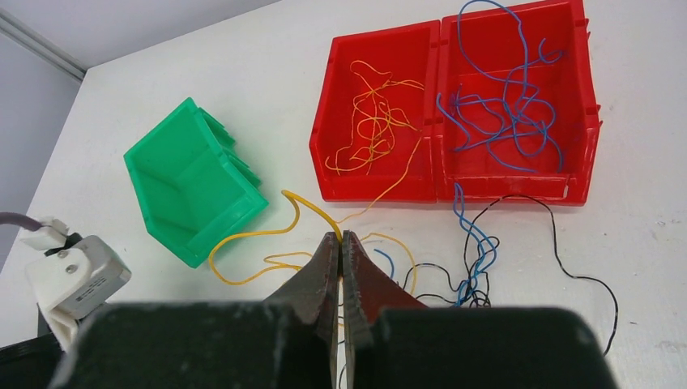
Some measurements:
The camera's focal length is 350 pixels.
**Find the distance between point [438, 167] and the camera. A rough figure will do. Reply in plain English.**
The z-distance from the camera to point [438, 167] is 31 centimetres.

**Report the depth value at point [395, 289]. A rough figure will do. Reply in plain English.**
The distance from the camera to point [395, 289] comes out to 9 centimetres.

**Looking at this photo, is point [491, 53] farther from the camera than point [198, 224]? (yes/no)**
No

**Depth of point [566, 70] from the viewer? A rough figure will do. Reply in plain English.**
The depth of point [566, 70] is 30 centimetres.

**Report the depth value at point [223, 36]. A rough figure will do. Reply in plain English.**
Judging by eye, point [223, 36] is 63 centimetres from the camera.

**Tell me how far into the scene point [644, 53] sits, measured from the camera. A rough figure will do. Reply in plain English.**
The scene depth at point [644, 53] is 34 centimetres.

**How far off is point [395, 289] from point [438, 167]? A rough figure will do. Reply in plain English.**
Point [438, 167] and point [395, 289] are 24 centimetres apart.

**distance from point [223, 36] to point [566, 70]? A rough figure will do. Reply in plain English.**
The segment joining point [223, 36] and point [566, 70] has a length of 56 centimetres.

